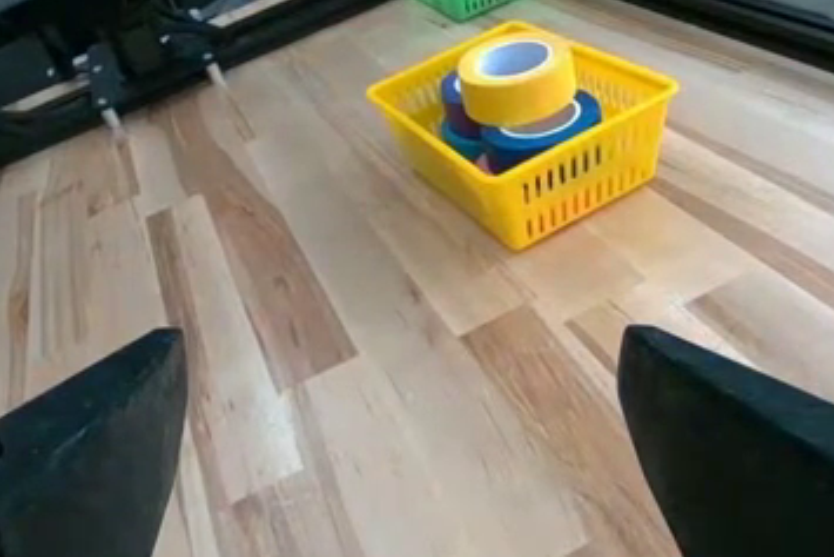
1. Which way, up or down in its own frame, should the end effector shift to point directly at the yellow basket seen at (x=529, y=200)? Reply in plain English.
To aim directly at the yellow basket seen at (x=529, y=200), the end effector must shift, in its own frame, down.
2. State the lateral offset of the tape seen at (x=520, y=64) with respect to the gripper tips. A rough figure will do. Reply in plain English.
Roughly 0.09 metres right for the tape seen at (x=520, y=64).
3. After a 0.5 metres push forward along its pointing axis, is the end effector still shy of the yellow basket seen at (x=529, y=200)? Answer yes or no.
No
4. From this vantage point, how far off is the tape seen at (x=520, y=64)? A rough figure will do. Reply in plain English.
Roughly 0.41 metres from the viewpoint.
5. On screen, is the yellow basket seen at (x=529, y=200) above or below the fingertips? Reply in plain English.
In the frame, the yellow basket seen at (x=529, y=200) is above the fingertips.
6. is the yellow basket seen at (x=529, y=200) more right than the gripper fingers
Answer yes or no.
Yes
